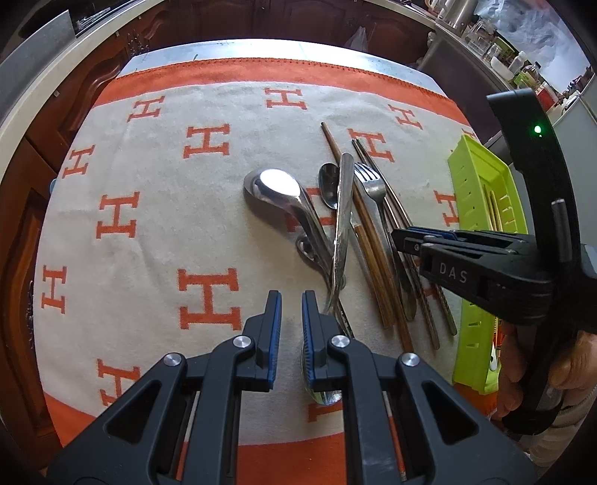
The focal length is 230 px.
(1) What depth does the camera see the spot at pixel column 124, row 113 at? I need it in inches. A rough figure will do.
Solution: Close to 8 in.
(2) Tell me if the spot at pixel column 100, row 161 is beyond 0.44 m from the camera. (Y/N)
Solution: N
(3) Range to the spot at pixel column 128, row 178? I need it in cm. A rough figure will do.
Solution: 18 cm from the camera.
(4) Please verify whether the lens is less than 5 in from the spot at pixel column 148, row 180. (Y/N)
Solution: N
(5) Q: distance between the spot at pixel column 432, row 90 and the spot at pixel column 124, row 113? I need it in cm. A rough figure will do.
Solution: Straight line: 55 cm.
